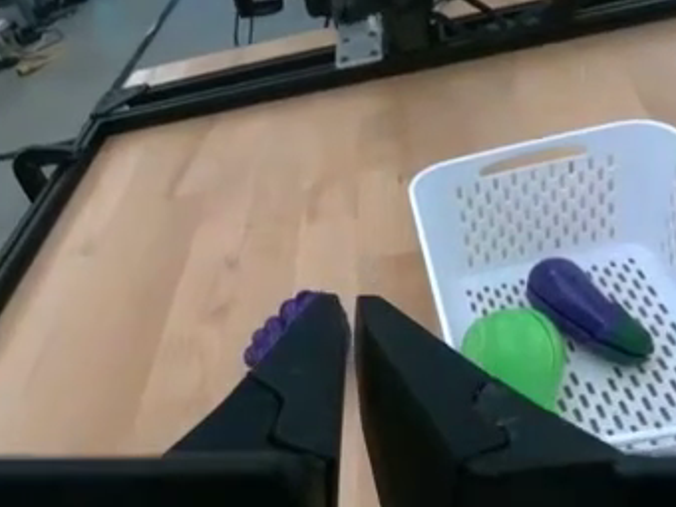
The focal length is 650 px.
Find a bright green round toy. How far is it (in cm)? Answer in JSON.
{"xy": [511, 346], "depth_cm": 30.9}
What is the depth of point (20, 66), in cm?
351.2
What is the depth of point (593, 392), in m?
0.324
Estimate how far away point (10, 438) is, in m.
0.412
